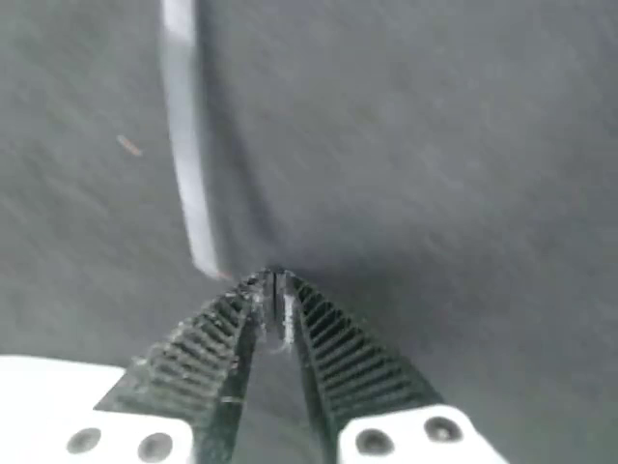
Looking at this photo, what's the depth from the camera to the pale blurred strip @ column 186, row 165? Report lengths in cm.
The pale blurred strip @ column 186, row 165 sits 11.9 centimeters from the camera.
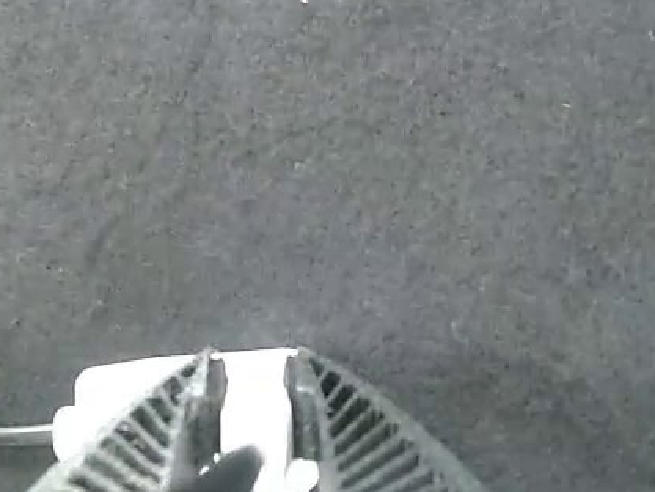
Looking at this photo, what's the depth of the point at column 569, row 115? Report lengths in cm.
The point at column 569, row 115 sits 16.9 centimeters from the camera.
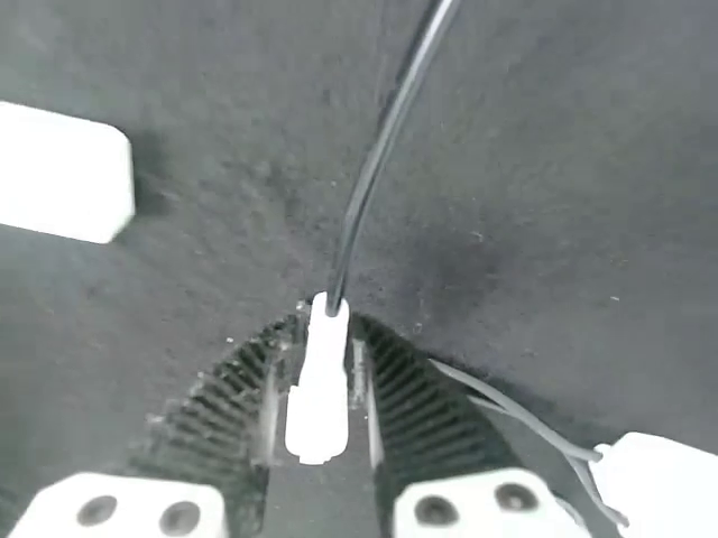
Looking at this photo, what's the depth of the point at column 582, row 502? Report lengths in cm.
The point at column 582, row 502 sits 24.0 centimeters from the camera.
